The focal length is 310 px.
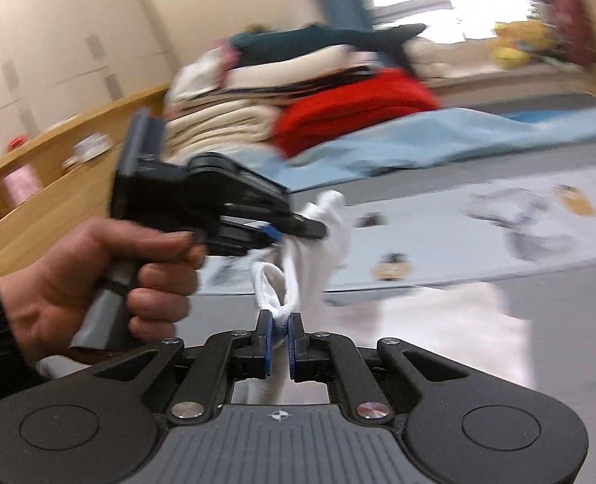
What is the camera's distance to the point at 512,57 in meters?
0.925

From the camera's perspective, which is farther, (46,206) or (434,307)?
(46,206)

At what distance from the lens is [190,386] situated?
6.4 cm

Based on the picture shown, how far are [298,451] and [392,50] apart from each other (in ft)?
3.754

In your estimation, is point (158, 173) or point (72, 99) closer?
point (158, 173)

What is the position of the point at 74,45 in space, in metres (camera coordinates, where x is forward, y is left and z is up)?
(0.996, 1.049, 0.957)

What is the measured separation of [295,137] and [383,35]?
483mm

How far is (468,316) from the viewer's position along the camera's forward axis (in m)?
0.343

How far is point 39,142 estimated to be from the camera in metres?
0.834

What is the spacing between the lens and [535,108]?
0.844 meters

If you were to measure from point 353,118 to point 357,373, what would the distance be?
3.011ft

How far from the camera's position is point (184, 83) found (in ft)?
3.735

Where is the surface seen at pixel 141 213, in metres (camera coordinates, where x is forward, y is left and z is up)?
(0.186, 0.101, 0.019)

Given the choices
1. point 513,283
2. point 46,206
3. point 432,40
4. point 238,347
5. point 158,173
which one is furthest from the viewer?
point 432,40

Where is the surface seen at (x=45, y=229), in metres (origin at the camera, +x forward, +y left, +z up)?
(0.836, 0.873, 0.047)

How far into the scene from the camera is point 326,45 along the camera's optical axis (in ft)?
3.188

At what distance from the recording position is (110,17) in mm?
1143

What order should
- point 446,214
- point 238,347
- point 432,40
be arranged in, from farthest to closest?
point 432,40 > point 446,214 > point 238,347

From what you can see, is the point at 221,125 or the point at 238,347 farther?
the point at 221,125

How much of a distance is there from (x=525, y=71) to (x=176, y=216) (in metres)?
1.468

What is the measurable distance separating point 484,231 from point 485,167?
0.280 meters

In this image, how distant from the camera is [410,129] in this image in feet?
2.625

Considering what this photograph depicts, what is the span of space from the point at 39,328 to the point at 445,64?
156.0cm
